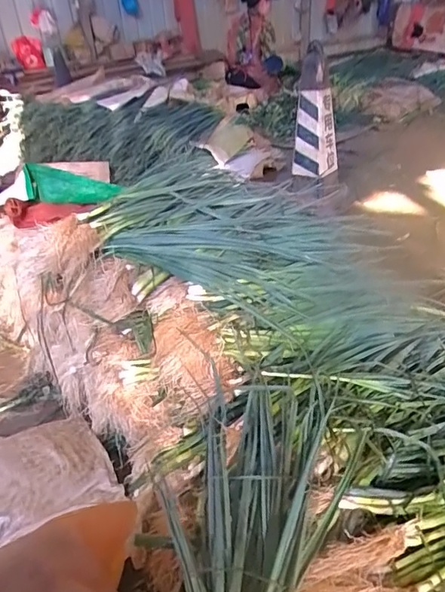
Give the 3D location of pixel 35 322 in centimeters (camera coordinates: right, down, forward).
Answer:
(-44.0, 6.3, 105.6)

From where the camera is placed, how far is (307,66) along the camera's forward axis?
200.5 centimetres

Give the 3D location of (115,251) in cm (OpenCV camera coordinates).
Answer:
(-24.9, -10.5, 104.5)

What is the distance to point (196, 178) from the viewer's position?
50.79 inches

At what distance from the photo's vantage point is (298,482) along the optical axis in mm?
615

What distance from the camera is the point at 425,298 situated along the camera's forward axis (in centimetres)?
121.7

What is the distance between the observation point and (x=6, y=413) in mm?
1172

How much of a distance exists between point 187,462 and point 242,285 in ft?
1.333

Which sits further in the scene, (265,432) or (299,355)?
(299,355)

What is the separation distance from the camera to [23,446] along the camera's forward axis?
3.350ft

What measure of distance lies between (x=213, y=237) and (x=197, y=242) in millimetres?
46

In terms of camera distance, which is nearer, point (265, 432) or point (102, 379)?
point (265, 432)

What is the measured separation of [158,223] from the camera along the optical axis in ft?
3.772

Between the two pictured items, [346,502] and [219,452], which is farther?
[219,452]

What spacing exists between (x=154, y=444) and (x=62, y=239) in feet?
1.651

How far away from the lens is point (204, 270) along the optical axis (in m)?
1.003

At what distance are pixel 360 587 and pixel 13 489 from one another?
706 millimetres

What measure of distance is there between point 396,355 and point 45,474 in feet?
2.584

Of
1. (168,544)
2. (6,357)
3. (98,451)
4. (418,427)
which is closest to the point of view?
(168,544)

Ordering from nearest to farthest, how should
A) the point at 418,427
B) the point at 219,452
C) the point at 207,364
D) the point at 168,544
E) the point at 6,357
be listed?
the point at 168,544
the point at 219,452
the point at 418,427
the point at 207,364
the point at 6,357

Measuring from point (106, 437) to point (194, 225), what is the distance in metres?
0.551

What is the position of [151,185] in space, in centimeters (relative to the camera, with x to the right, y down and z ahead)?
(-19.2, -29.8, 120.9)

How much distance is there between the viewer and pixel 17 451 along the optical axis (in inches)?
39.92
